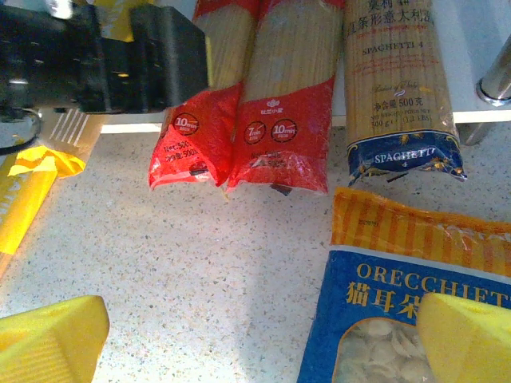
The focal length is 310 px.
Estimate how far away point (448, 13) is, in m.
0.283
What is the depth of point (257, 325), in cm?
28.3
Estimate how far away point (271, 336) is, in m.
0.276
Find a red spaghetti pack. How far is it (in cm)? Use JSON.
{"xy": [284, 109], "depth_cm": 24.8}
